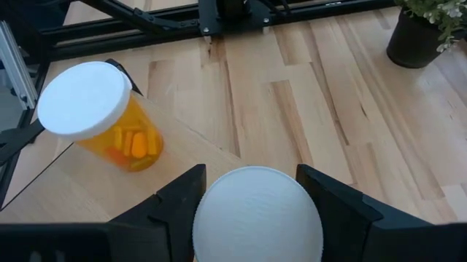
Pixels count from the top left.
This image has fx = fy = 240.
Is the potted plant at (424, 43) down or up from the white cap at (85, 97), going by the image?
Up.

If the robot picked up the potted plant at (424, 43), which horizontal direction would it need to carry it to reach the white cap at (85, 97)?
Left.

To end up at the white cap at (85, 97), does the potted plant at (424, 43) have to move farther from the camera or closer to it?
Closer.

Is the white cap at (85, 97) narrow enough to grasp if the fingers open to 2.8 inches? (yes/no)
Yes.

